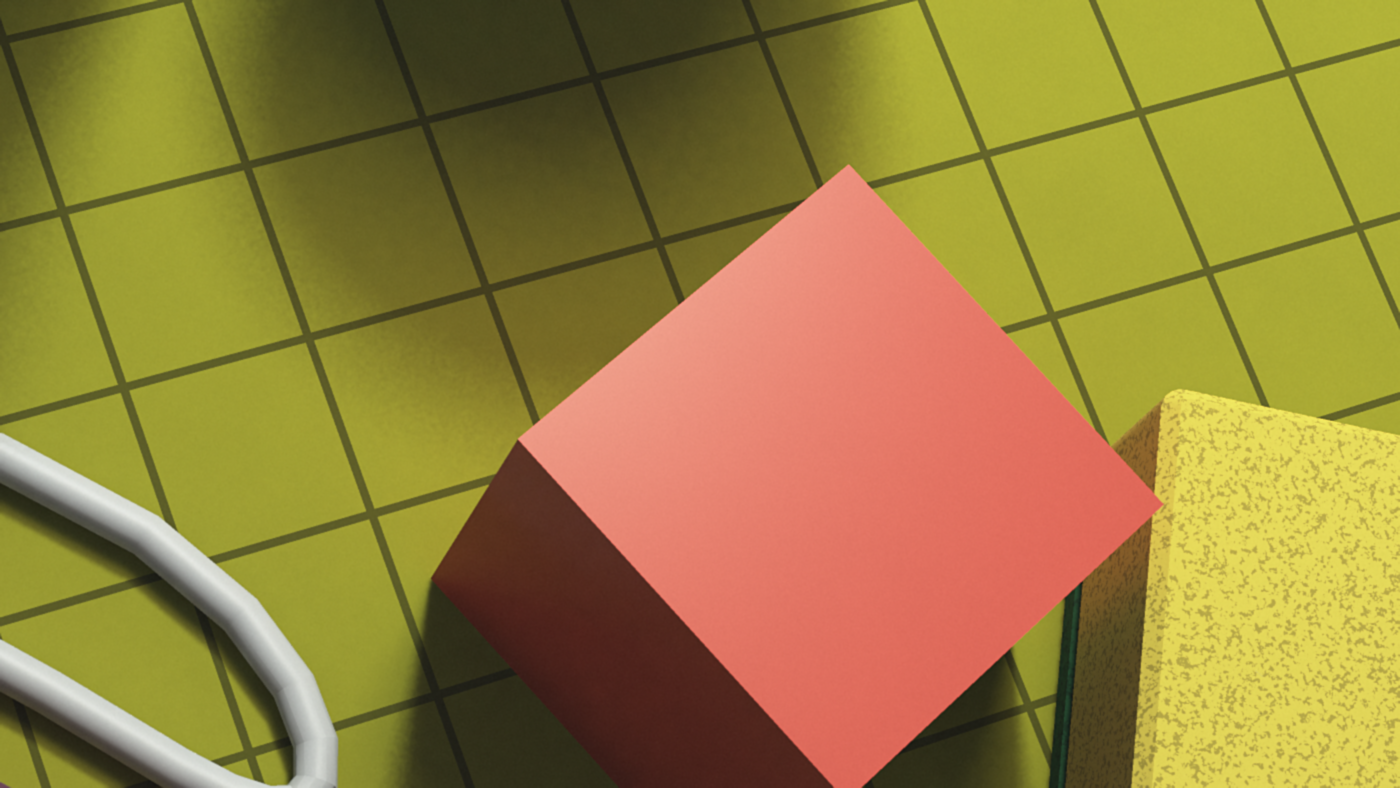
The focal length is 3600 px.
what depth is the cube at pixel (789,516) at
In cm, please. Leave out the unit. 42.8
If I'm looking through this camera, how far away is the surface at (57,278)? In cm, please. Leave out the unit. 47.5
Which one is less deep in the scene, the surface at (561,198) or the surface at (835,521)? surface at (835,521)
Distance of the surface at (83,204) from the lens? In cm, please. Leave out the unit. 48.0
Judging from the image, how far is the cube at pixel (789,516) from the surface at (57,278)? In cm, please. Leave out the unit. 11.1
